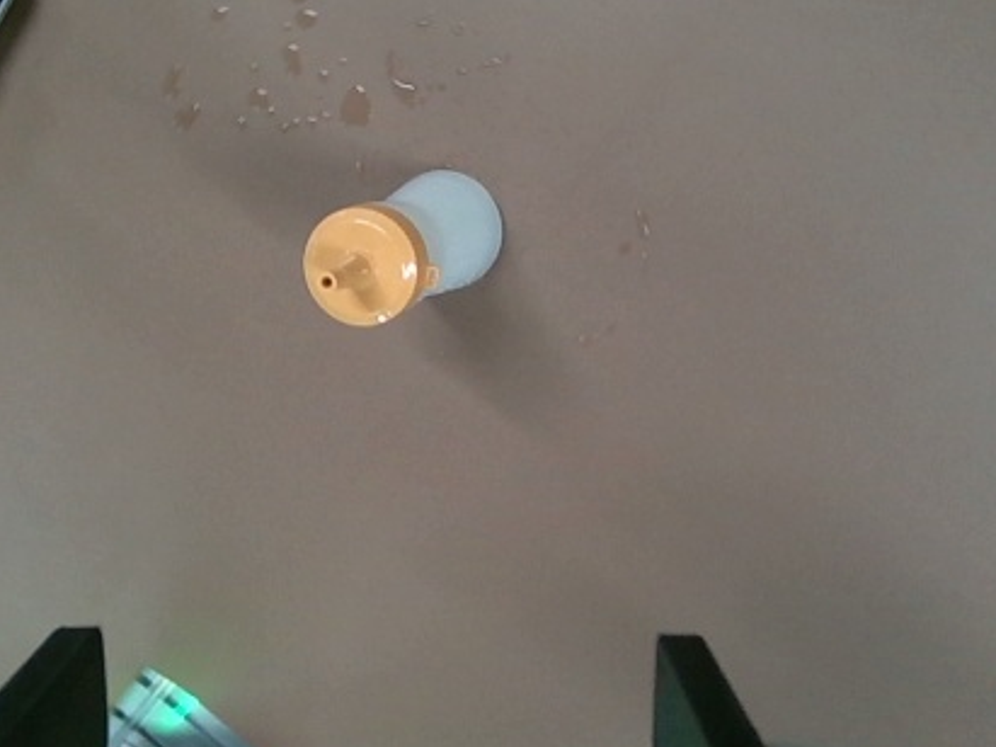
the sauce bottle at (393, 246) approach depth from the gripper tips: 25.2cm
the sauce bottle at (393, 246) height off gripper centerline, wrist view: Up by 6.0cm
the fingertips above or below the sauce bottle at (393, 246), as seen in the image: Below
